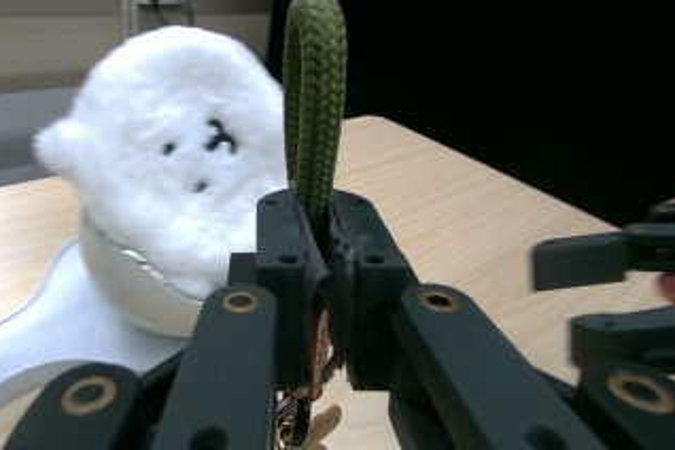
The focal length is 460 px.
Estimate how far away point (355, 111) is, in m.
1.505
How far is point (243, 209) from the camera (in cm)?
25.7
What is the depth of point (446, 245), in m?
0.440
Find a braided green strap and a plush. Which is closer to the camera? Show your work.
Braided green strap: pixel (315, 24), depth ~ 8.4 cm
Plush: pixel (162, 147), depth ~ 24.6 cm
Compare the depths: 8.4 < 24.6
Closer to the camera: braided green strap
